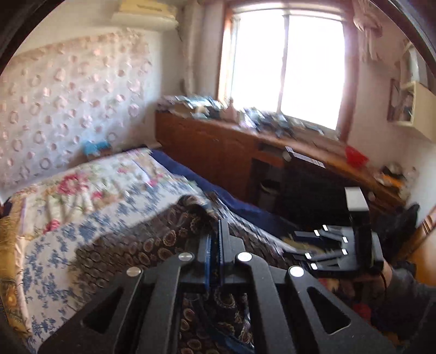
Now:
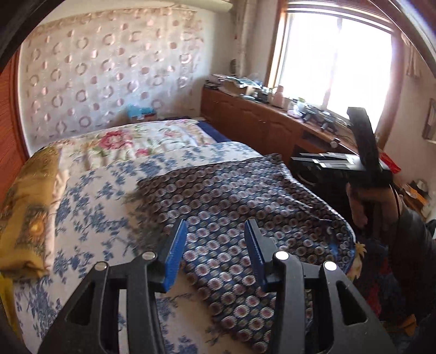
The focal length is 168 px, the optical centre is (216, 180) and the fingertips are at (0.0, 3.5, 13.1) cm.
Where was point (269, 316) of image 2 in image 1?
out of view
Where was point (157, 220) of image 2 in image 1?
[94, 288]
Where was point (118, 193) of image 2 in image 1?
[63, 261]
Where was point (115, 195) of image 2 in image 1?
[61, 263]
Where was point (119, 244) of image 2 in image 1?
[71, 311]
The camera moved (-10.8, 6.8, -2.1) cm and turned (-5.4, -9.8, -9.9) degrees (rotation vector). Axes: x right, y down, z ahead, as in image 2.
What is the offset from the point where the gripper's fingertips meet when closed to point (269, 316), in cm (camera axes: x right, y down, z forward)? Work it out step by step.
Match in image 1: out of view, so can't triangulate
Depth by eye ~ 14.4 cm
Right of the camera ~ 6.4 cm
Down from the camera ~ 16.3 cm
Offset = (right, down, depth) - fingertips = (6.4, 16.3, 14.4) - (0.0, 3.5, 13.1) = (6.4, 12.8, 1.3) cm
Is that point where the fingertips would close? no
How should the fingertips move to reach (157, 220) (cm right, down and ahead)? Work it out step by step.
Match in image 1: (94, 288)
Lens distortion: too large to triangulate
Depth by eye ~ 25.6 cm
Right of the camera ~ -9.6 cm
Down from the camera ~ 6.5 cm
Offset = (right, down, depth) - fingertips = (-9.6, 6.5, 25.6) - (0.0, 3.5, 13.1) = (-9.6, 3.0, 12.5) cm
Is that point where the fingertips would close? no
